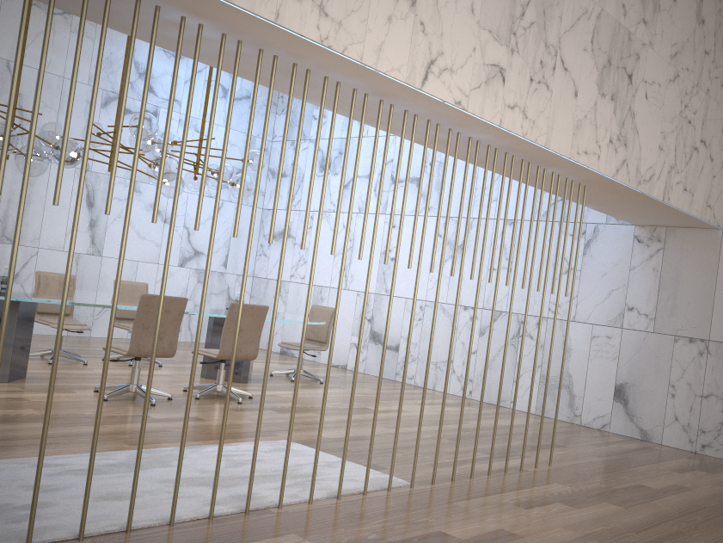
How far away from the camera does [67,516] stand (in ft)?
12.0

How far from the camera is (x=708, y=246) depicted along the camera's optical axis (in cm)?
859

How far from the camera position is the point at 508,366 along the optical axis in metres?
10.1

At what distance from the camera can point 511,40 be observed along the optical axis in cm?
513

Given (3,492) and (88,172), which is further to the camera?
(88,172)

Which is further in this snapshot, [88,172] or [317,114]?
[317,114]

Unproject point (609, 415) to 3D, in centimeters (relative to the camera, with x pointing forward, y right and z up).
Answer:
(915, 297, -172)

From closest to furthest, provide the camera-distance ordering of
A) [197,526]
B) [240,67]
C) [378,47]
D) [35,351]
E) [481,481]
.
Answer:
[197,526] < [378,47] < [240,67] < [481,481] < [35,351]

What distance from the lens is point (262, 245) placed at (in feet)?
45.4

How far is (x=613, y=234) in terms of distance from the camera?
9.36m

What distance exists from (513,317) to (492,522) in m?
5.76

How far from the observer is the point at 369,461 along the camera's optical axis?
15.9 feet

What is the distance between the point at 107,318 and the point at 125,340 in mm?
426

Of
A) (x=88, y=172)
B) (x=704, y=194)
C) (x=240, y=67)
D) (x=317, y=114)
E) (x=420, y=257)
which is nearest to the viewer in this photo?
(x=240, y=67)

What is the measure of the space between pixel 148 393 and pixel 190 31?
1867 millimetres

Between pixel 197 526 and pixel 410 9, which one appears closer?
pixel 197 526

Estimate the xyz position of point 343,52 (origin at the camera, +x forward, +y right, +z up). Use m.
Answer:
(4.00, -0.10, 1.15)

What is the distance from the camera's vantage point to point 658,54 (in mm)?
6888

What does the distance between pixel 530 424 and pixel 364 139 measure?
5.61 meters

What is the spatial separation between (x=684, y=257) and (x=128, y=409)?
626cm

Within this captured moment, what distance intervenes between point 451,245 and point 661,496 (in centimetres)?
554

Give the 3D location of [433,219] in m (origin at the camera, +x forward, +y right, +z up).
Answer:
(11.26, 1.07, 0.76)

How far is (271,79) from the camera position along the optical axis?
4.01 m
